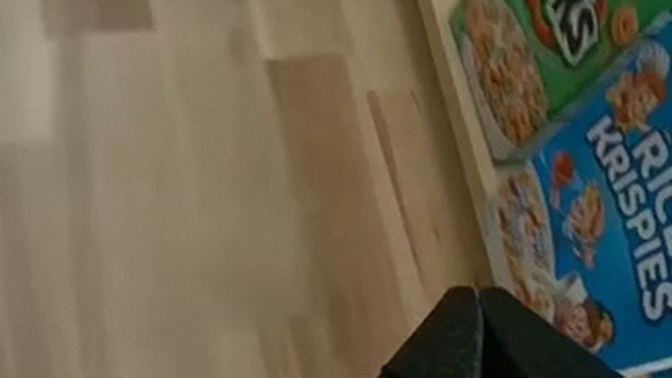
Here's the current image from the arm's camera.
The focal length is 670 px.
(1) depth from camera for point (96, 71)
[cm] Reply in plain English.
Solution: Along the camera's viewing axis, point (96, 71) is 29.5cm out.
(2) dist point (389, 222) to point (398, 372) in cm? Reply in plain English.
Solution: As the crow flies, point (389, 222) to point (398, 372) is 22.2cm.
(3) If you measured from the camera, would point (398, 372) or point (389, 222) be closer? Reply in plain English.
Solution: The nearer to the camera, of point (398, 372) and point (389, 222), is point (398, 372).
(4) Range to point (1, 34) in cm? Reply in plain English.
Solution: From the lens, point (1, 34) is about 29.2cm away.
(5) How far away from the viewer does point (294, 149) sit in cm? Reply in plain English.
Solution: Point (294, 149) is at a depth of 30.0cm.
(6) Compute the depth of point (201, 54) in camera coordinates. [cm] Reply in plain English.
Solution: The distance from the camera to point (201, 54) is 30.9cm.
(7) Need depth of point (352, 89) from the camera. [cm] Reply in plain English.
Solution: The image puts point (352, 89) at a depth of 32.0cm.
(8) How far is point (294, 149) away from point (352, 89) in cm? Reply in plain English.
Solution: The 3D distance between point (294, 149) and point (352, 89) comes to 4.4cm.
